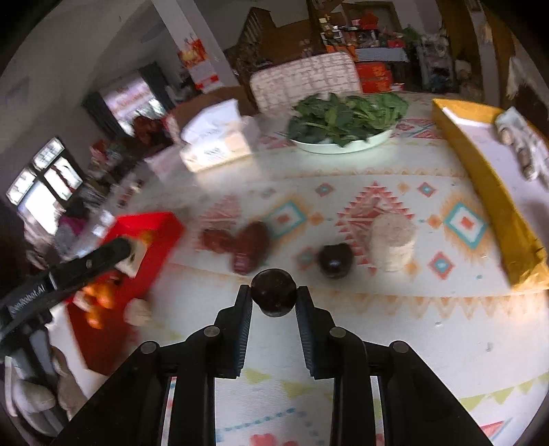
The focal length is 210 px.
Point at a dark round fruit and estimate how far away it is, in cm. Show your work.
Location: (273, 292)
Opposite edges: (261, 271), (287, 313)
Apparent size = sqrt((287 - 261)^2 + (313 - 271)^2) = 49 px
Actual size ≈ 2.8 cm
Distance = focal length * actual size / apparent size = 210 * 2.8 / 49 = 12.0 cm
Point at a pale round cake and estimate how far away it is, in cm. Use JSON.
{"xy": [392, 242], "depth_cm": 11.7}
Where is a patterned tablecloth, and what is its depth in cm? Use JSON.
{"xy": [378, 308], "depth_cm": 12.3}
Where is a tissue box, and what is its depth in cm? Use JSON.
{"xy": [214, 141], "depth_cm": 33.4}
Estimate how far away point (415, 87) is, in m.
2.059
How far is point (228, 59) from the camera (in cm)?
218.0
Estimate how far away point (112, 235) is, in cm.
34.9
